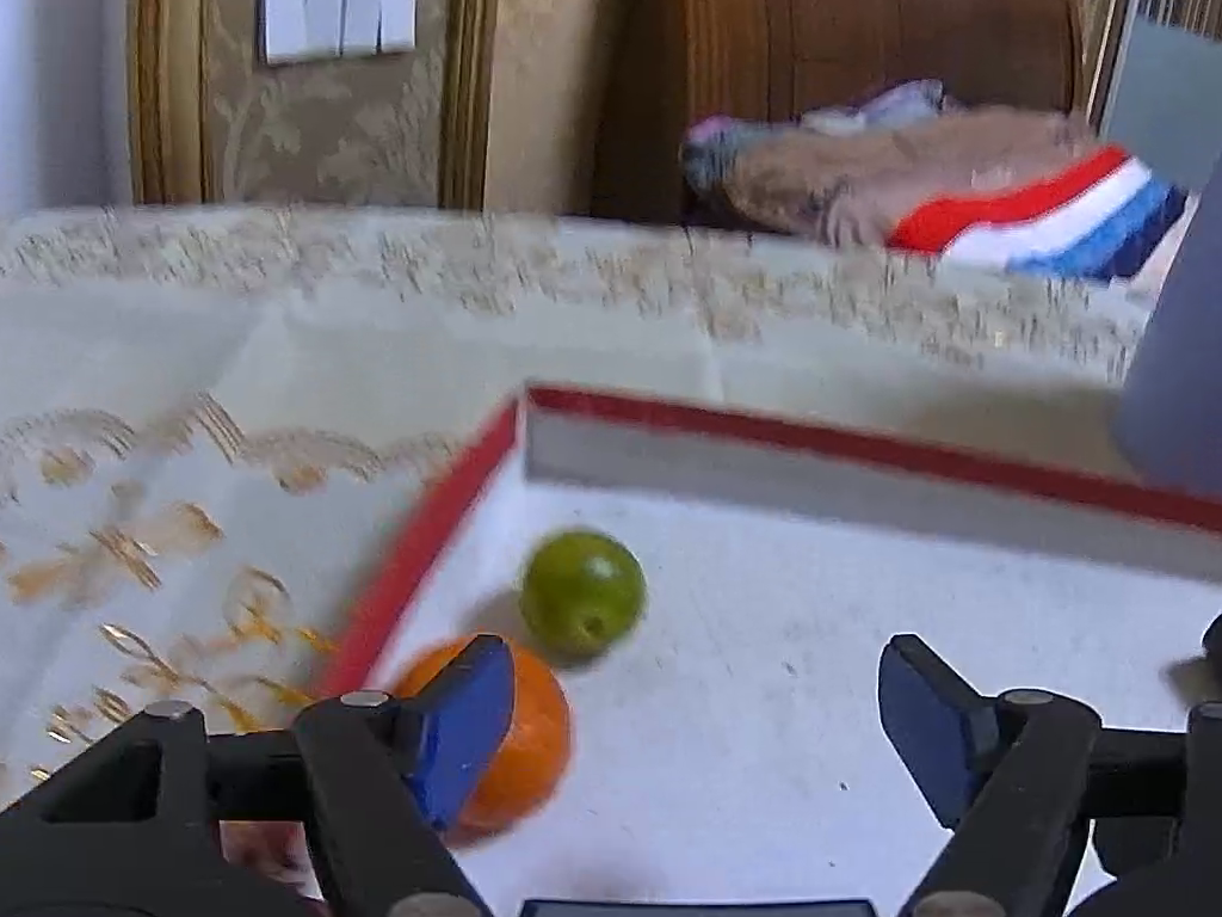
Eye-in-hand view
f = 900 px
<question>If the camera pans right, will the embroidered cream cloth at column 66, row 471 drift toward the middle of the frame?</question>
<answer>no</answer>
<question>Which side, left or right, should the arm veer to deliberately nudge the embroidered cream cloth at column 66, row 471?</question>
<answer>left</answer>
